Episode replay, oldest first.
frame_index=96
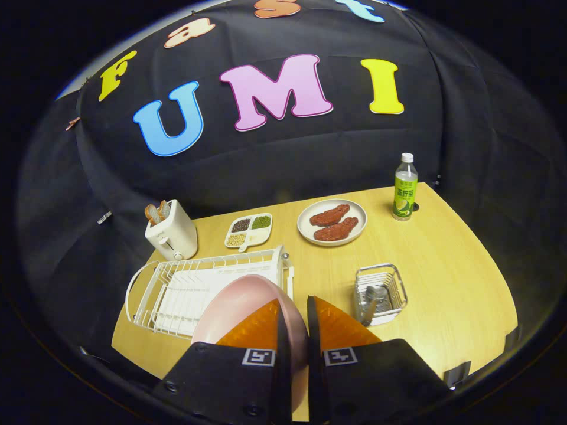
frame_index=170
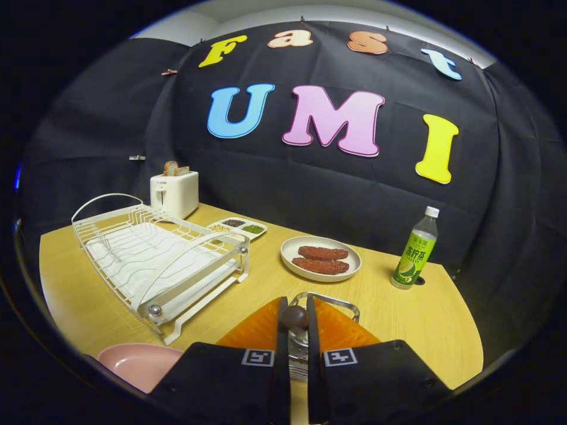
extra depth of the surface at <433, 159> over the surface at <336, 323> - 408 millimeters
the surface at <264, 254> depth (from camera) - 460 millimeters
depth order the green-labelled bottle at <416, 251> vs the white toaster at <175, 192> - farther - the white toaster
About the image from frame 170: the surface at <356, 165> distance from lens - 592 millimeters
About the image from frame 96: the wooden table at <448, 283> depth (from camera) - 273 millimeters
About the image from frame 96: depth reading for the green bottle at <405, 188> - 419 millimeters
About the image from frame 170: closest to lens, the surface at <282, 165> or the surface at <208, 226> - the surface at <208, 226>
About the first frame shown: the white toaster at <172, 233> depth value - 501 millimeters
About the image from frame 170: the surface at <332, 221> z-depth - 656 millimeters
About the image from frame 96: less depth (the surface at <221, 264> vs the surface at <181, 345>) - the surface at <181, 345>
